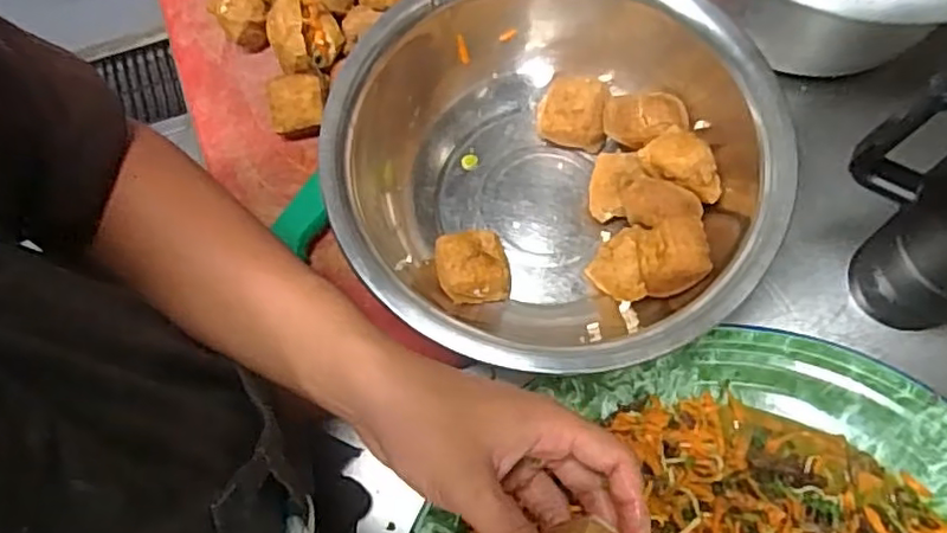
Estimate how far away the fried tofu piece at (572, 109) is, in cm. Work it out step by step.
Endpoints: (572, 75), (572, 148)
True span ~ 5.6 cm
Span in the image = 148 - 75 = 73 px
Focal length ~ 710 px
Distance = focal length * true span / span in the image = 710 * 5.6 / 73 = 54.5 cm
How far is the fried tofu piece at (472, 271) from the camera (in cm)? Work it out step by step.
Endpoints: (433, 266), (509, 266)
True span ~ 5.4 cm
Span in the image = 509 - 433 = 76 px
Distance = focal length * true span / span in the image = 710 * 5.4 / 76 = 50.4 cm
